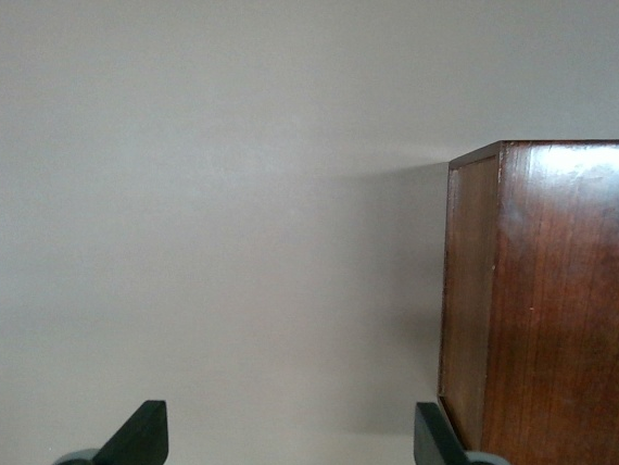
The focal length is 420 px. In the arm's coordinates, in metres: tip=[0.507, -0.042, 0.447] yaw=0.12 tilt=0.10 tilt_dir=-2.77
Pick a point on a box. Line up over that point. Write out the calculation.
Box: pixel (558, 315)
Where the gripper would land: (340, 273)
Gap right in the image: about 0.210 m
Gap up in the image: about -0.012 m
Image right, in the arm's axes = (cos(yaw), sin(yaw)) = (cos(0.12), sin(0.12)) = (0.993, 0.120)
Image up, in the arm's axes = (-sin(yaw), cos(yaw)) = (-0.120, 0.993)
Move = gap right * image right + gap up * image up = 0.210 * (0.993, 0.120) + (-0.012) * (-0.120, 0.993) = (0.210, 0.013) m
New position = tip + move = (0.507, -0.042) + (0.210, 0.013) = (0.717, -0.029) m
Length of the move = sqrt(0.210^2 + 0.013^2) = 0.210 m
Lined up before the move (within 0.02 m)? 0.210 >= 0.02, so no
